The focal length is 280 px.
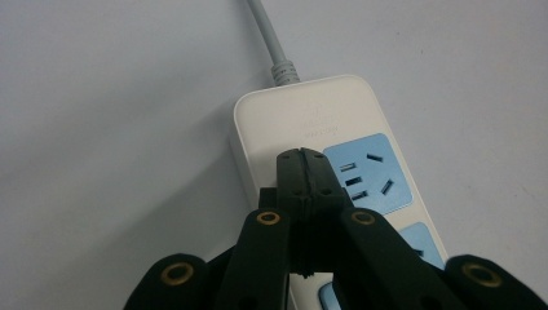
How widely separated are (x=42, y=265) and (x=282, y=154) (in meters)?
0.11

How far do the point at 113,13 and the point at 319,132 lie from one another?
0.13 metres

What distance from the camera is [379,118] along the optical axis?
0.13 m

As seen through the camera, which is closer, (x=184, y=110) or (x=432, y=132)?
(x=184, y=110)

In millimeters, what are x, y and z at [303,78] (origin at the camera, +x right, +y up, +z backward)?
(17, 45, -165)

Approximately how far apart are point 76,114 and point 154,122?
35mm

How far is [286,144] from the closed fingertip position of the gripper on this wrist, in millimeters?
14

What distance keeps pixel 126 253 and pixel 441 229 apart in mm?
161

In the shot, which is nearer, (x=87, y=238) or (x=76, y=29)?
(x=87, y=238)

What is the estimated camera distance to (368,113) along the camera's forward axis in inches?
5.24

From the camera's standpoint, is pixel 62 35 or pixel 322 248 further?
pixel 62 35

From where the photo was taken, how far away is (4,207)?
0.377 ft

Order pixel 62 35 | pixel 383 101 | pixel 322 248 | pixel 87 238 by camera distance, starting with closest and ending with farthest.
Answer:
pixel 322 248, pixel 87 238, pixel 62 35, pixel 383 101

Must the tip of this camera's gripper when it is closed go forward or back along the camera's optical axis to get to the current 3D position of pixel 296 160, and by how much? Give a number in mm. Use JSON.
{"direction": "back", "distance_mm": 22}

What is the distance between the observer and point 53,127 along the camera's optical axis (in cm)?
12.7

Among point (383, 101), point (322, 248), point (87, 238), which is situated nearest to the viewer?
point (322, 248)

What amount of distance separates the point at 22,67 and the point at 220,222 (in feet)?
0.39

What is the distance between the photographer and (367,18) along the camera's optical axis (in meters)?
0.19

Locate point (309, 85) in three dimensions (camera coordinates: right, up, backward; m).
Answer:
(0.016, 0.032, -0.130)

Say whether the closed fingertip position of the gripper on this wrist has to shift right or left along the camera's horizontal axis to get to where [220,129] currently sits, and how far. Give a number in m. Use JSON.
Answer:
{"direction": "left", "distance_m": 0.037}

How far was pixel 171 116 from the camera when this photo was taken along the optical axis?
0.14m

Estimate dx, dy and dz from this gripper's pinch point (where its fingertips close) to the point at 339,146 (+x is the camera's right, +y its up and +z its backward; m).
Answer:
(0.019, 0.011, -0.010)

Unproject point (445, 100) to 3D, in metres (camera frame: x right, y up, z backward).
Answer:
(0.113, 0.036, -0.184)

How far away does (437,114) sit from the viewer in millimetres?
179

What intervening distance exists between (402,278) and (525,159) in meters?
0.20

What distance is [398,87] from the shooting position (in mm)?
178

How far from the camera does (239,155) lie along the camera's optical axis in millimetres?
120
